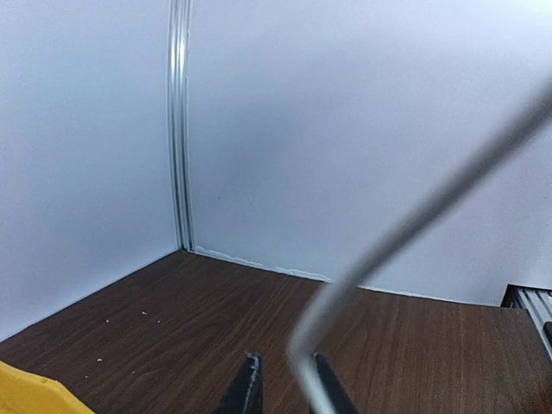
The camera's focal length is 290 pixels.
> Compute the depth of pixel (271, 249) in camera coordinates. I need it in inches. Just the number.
23
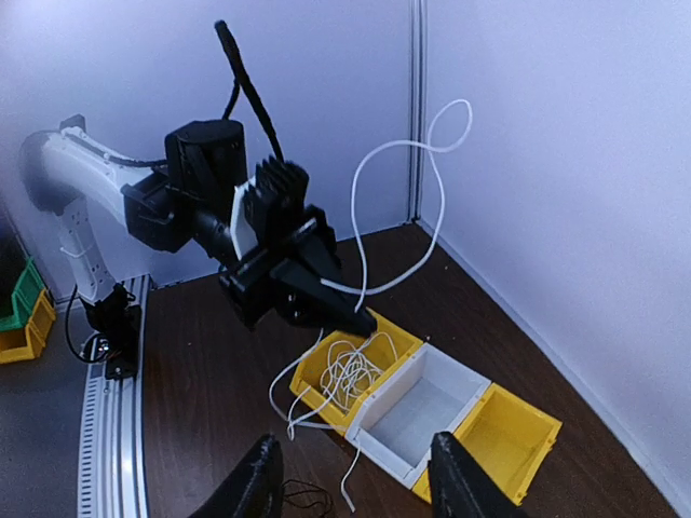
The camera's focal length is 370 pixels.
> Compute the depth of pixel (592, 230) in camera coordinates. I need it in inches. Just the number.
19
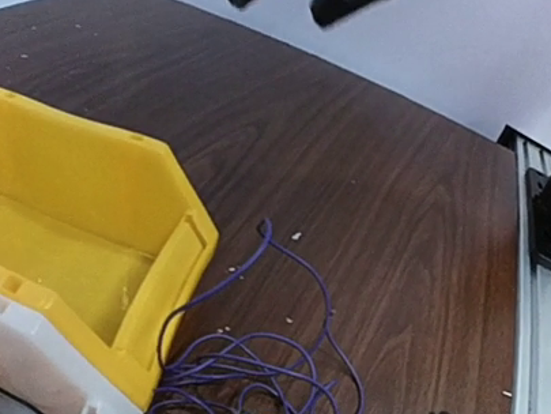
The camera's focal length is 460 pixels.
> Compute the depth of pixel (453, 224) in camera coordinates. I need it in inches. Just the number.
15
